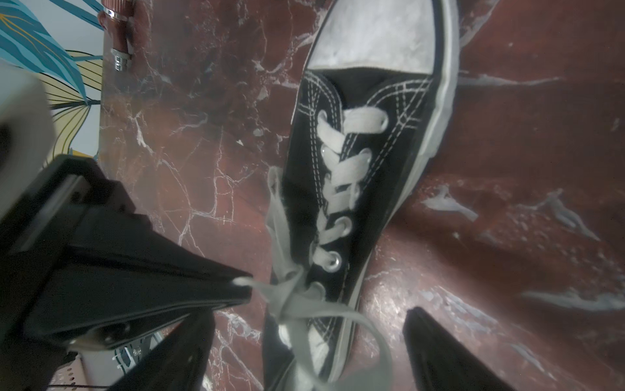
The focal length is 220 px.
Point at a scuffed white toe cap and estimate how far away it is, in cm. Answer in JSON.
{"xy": [374, 33], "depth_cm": 9.9}
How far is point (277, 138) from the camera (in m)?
0.190
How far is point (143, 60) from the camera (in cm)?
34.1
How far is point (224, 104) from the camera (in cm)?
23.1
